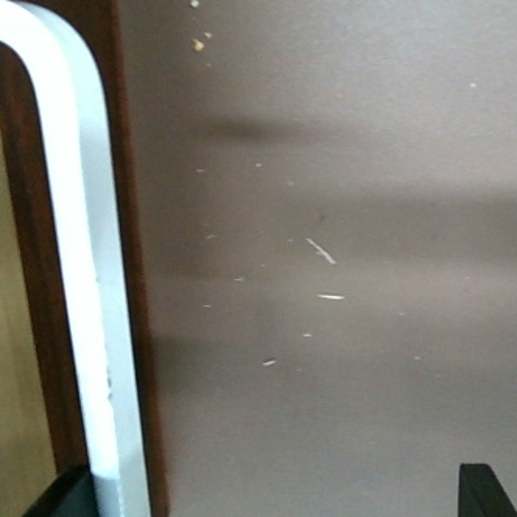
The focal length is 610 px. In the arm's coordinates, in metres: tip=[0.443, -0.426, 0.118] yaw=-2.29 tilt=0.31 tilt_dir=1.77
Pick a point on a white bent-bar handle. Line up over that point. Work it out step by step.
White bent-bar handle: pixel (55, 55)
Spot straight below the gripper: (349, 303)
Offset right in the image ≈ -0.037 m
Offset up in the image ≈ 0.112 m
Image right, in the arm's axes = (cos(yaw), sin(yaw)) = (cos(-2.29), sin(-2.29)) = (-0.659, -0.752)
Image up, in the arm's axes = (-sin(yaw), cos(yaw)) = (0.752, -0.659)
Move = offset right · image right + offset up · image up = -0.037 · (-0.659, -0.752) + 0.112 · (0.752, -0.659) = (0.109, -0.046) m
Target = tip + move = (0.443, -0.426) + (0.109, -0.046) = (0.552, -0.472) m
Length of the move = √(0.109² + (-0.046)²) = 0.118 m
Lined up before the move (within 0.02 m)? 0.118 ≥ 0.02, so no
